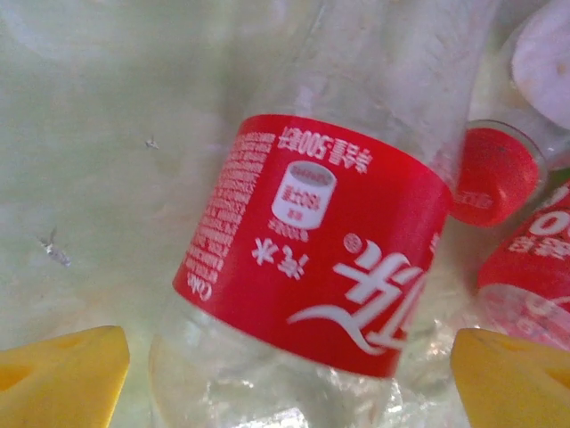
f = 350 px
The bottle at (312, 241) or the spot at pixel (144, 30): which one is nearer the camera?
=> bottle at (312, 241)
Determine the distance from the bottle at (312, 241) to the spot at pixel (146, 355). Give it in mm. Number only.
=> 78
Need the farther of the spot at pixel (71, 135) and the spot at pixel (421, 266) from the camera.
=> spot at pixel (71, 135)
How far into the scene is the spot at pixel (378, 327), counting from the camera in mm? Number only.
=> 73
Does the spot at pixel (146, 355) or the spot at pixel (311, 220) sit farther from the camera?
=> spot at pixel (146, 355)
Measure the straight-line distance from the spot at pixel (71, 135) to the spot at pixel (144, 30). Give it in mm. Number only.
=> 42
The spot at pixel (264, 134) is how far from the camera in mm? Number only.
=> 79
